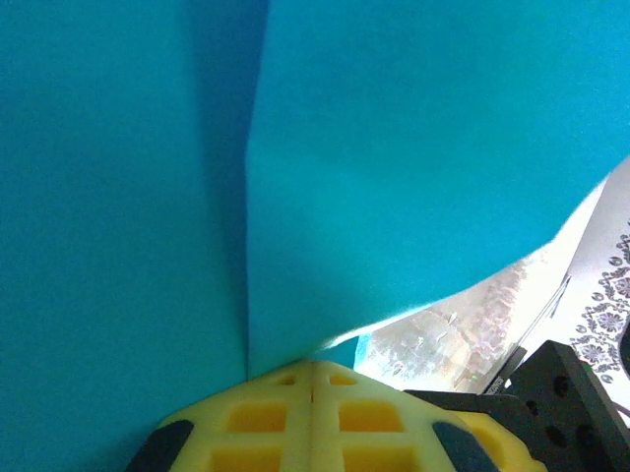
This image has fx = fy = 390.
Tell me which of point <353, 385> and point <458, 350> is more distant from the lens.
Point <458, 350>
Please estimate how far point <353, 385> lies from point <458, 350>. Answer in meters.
0.158 meters
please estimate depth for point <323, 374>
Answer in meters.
0.082 meters
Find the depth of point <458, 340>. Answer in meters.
0.204 meters
